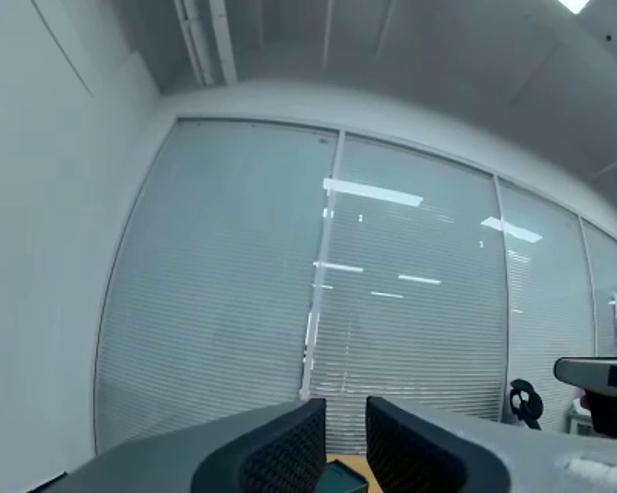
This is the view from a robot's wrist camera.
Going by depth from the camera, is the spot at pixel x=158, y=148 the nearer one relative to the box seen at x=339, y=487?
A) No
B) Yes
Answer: A
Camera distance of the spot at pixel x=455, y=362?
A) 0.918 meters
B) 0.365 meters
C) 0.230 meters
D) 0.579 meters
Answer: A
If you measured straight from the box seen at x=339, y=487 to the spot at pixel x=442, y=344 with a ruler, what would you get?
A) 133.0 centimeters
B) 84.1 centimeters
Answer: B
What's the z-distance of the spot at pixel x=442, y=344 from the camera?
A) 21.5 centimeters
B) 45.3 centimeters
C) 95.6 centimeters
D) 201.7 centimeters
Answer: C
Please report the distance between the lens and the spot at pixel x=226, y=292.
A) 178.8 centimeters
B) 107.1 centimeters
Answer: B
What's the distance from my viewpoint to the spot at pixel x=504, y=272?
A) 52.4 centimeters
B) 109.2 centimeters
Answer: B
